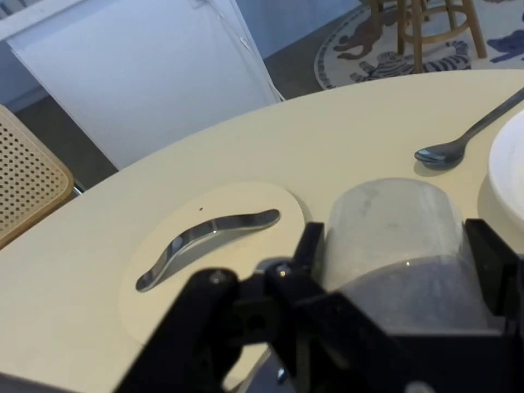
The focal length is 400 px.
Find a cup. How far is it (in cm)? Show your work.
Position in the image: (393, 234)
Opposite edges: (324, 261), (470, 251)
Span in pixels = √((470 − 324)² + (261 − 251)²) = 146 px
Actual span ≈ 5.5 cm
Depth = focal length × actual span ÷ span in pixels = 400 × 5.5 ÷ 146 = 15.1 cm
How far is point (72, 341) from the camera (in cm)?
40.5
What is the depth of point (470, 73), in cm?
50.4
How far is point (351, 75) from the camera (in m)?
2.21
